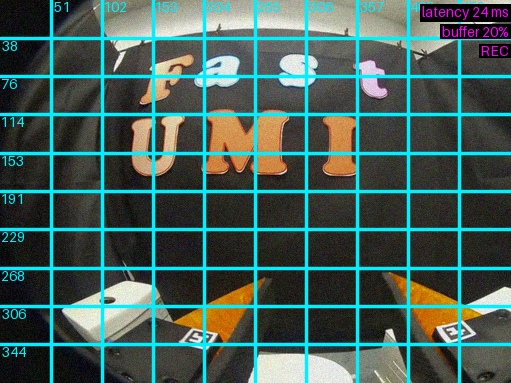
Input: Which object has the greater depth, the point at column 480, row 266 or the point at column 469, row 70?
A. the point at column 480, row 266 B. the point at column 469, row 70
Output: B
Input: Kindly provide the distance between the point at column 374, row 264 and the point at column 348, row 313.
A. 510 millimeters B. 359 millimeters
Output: B
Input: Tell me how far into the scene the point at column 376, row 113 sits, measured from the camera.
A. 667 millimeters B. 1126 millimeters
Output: B
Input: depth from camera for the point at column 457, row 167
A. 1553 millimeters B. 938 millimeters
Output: B
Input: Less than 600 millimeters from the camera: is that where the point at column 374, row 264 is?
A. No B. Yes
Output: A
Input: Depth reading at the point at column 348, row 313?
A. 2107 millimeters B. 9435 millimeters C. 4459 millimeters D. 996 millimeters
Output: D
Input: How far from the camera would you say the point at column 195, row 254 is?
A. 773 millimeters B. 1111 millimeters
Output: B
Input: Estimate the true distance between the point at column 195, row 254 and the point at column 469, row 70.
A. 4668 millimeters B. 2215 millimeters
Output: B
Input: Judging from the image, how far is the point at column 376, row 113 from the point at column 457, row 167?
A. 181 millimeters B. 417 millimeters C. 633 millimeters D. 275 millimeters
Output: C
